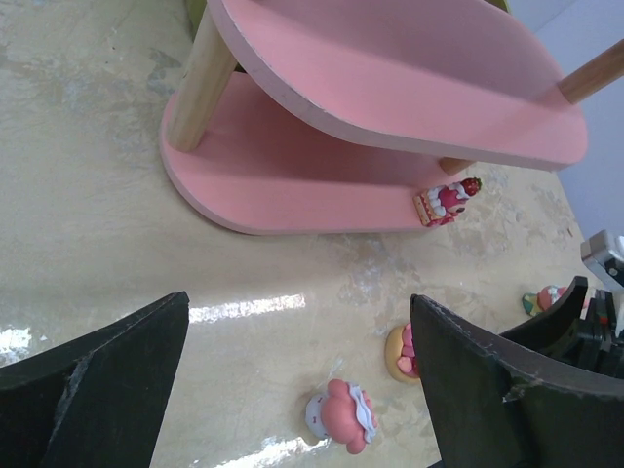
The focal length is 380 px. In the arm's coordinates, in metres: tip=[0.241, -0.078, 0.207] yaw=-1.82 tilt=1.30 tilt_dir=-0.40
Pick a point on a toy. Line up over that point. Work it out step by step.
Toy: pixel (338, 413)
Spot straight below the gripper: (188, 355)
Error right in the picture ~ 0.114 m
Error up in the picture ~ -0.043 m
Picture right, in the arm's axes = (cos(yaw), sin(yaw)) = (cos(-1.82), sin(-1.82)) = (-0.247, -0.969)
Picture up, in the arm's axes = (-sin(yaw), cos(yaw)) = (0.969, -0.247)
Move = error right * picture right + error up * picture up = 0.114 * (-0.247, -0.969) + (-0.043) * (0.969, -0.247) = (-0.070, -0.100) m
New position = tip + move = (0.241, -0.078) + (-0.070, -0.100) = (0.171, -0.178) m
Length of the move = sqrt((-0.070)**2 + (-0.100)**2) = 0.122 m
Lined up before the move (within 0.02 m)? 0.122 >= 0.02, so no
